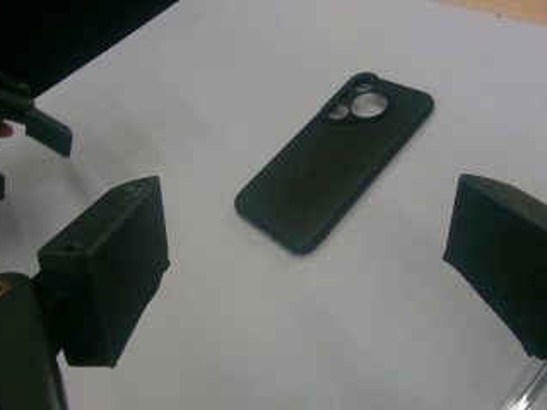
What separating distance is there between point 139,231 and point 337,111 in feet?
0.820

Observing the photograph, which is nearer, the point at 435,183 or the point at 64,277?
the point at 64,277

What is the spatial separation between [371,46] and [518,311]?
32.8 centimetres

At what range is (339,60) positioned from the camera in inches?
14.03

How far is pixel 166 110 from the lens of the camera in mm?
394

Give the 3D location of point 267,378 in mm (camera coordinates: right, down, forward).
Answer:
(-3, 99, 212)

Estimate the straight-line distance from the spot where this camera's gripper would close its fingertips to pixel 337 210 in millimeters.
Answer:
143

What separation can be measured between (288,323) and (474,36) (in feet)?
0.958

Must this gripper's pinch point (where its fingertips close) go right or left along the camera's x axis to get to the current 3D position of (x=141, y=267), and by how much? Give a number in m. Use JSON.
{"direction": "left", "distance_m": 0.041}

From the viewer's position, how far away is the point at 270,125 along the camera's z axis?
1.090 ft

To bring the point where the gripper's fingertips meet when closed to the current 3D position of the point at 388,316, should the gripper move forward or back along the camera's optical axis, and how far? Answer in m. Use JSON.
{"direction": "forward", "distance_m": 0.099}

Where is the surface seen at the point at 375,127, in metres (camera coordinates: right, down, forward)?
(0.077, -0.059, 0.281)

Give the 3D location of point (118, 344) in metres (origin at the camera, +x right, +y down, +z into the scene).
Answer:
(-0.031, 0.028, 0.076)

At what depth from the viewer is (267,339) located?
225 mm

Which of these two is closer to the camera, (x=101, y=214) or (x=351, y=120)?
(x=101, y=214)

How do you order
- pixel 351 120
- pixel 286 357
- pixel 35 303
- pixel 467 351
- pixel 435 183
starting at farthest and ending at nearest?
pixel 351 120, pixel 435 183, pixel 286 357, pixel 467 351, pixel 35 303

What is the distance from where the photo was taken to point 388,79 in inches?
12.62

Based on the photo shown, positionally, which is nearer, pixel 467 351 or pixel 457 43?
pixel 467 351

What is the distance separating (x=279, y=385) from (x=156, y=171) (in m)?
0.220

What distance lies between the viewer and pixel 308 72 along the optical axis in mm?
359

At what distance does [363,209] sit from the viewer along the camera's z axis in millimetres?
256

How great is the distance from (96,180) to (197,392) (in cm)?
23.3

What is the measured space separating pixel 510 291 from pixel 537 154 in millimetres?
206

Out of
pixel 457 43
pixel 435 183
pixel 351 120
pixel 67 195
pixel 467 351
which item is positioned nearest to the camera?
pixel 467 351

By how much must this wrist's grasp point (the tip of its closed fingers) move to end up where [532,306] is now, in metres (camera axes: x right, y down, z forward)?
(0.042, 0.015, -0.037)

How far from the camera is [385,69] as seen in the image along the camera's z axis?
0.329 m

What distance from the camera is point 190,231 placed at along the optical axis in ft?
0.956
